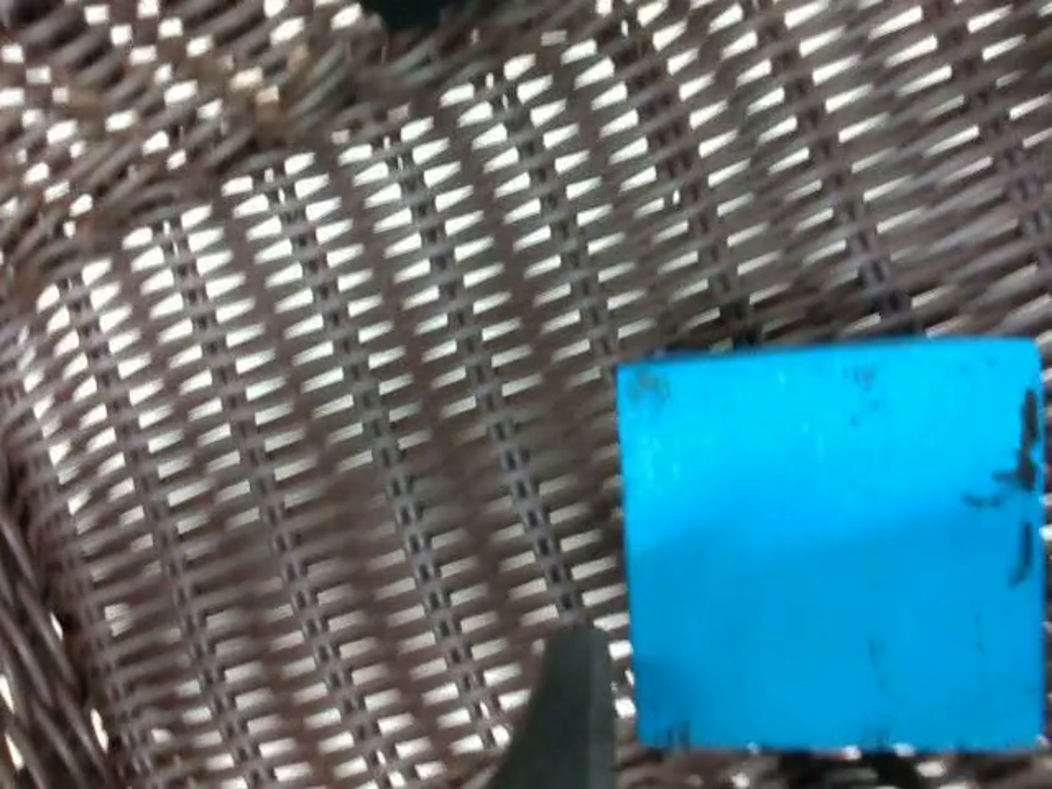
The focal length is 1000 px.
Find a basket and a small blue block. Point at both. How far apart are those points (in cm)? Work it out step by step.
Basket: pixel (334, 270), depth ≈ 19.0 cm
Small blue block: pixel (834, 546), depth ≈ 12.1 cm
Difference across the image ≈ 8.5 cm
Depth difference = 19.0 - 12.1 = 6.9 cm
Distance = sqrt(difference across the image^2 + depth difference^2) = sqrt(8.5^2 + 6.9^2) = 10.9 cm
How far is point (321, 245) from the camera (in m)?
0.19
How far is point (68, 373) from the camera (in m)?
0.20
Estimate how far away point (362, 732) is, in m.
0.19
